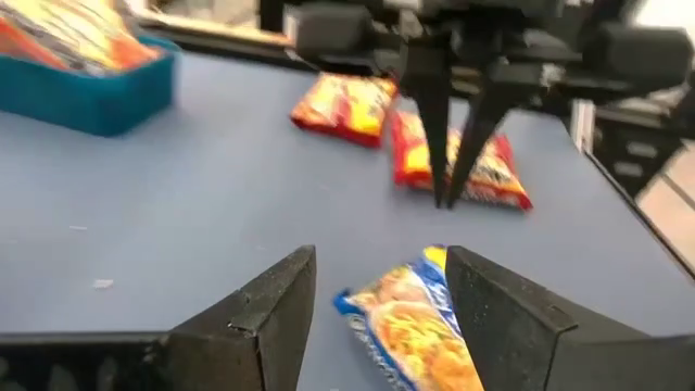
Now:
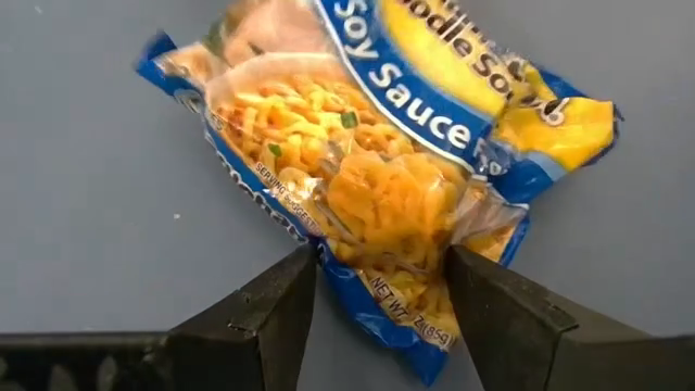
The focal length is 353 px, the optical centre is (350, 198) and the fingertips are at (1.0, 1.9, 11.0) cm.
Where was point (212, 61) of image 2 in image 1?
[375, 300]
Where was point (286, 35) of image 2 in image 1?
[409, 294]
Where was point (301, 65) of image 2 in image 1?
[416, 308]
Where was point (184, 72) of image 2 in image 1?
[360, 303]
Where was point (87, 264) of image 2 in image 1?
out of view
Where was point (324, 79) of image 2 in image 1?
[427, 316]
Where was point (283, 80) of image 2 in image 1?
[408, 314]
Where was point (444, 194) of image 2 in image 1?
out of view
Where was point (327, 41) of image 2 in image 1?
[427, 300]
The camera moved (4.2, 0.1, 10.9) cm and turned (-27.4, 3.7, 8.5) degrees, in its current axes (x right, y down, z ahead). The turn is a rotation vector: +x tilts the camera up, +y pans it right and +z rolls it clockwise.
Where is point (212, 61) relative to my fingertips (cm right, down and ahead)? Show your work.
In image 1: (375, 300)
Lens distortion: small
With the camera's turn undone = (375, 300) rotated by (27.4, -3.7, -8.5) degrees = (353, 125)
Parallax in x = 353 - 212 = 141 px
Pixels from centre = 353 - 350 = 3 px
Depth = (focal length * move right - pixels from centre * move ahead) / parallax = (353 * 4.2 - 3 * 10.9) / 141 = (1482.6 - 32.7) / 141 = 1449.9 / 141 = 10.3 cm
Right of the camera = (x - centre x) * depth / focal length = (212 - 350) * 10.3 / 353 = -4.0 cm
Down from the camera = (y - centre y) * depth / focal length = (61 - 198) * 10.3 / 353 = -4.0 cm
Offset = (right, down, depth) - fingertips = (-4.0, -4.0, 10.3) - (1.0, 1.9, 11.0) = (-5.0, -5.9, -0.7) cm
Between the fingers? no
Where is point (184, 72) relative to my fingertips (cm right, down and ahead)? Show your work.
In image 1: (360, 303)
Lens distortion: small
With the camera's turn undone = (360, 303) rotated by (27.4, -3.7, -8.5) degrees = (339, 130)
Parallax in x = 339 - 184 = 155 px
Pixels from centre = 339 - 350 = -11 px
Depth = (focal length * move right - pixels from centre * move ahead) / parallax = (353 * 4.2 - (-11) * 10.9) / 155 = (1482.6 - (-119.9)) / 155 = 1602.5 / 155 = 10.3 cm
Right of the camera = (x - centre x) * depth / focal length = (184 - 350) * 10.3 / 353 = -4.8 cm
Down from the camera = (y - centre y) * depth / focal length = (72 - 198) * 10.3 / 353 = -3.7 cm
Offset = (right, down, depth) - fingertips = (-4.8, -3.7, 10.3) - (1.0, 1.9, 11.0) = (-5.8, -5.6, -0.7) cm
Between the fingers? no
